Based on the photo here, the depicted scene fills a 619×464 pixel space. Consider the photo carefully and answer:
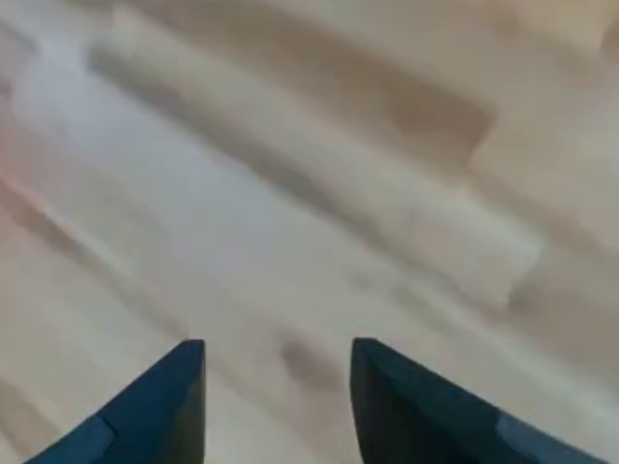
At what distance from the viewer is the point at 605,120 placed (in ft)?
0.929

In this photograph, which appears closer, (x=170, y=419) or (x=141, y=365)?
(x=170, y=419)

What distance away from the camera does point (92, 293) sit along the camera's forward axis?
32.6 centimetres

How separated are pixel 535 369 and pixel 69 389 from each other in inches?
9.57

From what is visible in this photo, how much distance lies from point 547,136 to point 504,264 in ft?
0.205

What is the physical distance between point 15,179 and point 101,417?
1.095ft

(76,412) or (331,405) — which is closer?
(331,405)

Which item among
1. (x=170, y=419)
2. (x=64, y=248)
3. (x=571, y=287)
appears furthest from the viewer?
(x=64, y=248)

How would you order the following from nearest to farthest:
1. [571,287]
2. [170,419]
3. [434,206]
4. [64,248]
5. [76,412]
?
[170,419]
[571,287]
[434,206]
[76,412]
[64,248]

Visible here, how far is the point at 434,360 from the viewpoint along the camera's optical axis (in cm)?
27.9

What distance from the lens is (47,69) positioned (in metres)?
0.367

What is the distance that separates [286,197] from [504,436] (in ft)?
0.806

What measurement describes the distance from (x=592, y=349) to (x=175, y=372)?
229 mm

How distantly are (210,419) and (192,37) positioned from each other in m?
0.219

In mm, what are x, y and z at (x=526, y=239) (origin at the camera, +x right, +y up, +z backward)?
(97, -4, -280)

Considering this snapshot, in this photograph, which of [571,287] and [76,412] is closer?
[571,287]

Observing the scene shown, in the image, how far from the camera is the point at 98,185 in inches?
13.39

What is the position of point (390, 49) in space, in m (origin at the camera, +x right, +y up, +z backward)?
(0.040, 0.093, -0.313)

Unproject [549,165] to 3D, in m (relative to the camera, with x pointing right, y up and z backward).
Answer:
(0.107, 0.030, -0.284)

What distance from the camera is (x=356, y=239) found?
0.978 ft

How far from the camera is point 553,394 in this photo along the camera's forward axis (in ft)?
0.870

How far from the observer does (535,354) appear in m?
0.270

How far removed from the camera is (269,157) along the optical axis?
0.318 meters
